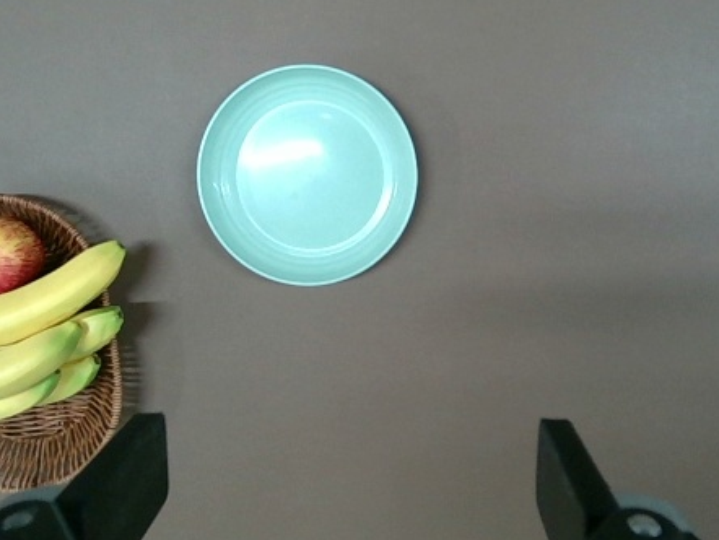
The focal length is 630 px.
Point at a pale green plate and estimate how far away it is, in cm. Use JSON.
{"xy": [309, 178], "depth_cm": 58.5}
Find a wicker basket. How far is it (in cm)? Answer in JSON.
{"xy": [17, 449], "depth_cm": 59.7}
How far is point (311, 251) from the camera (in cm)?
58.8
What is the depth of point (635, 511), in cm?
11.0
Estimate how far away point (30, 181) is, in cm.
59.1
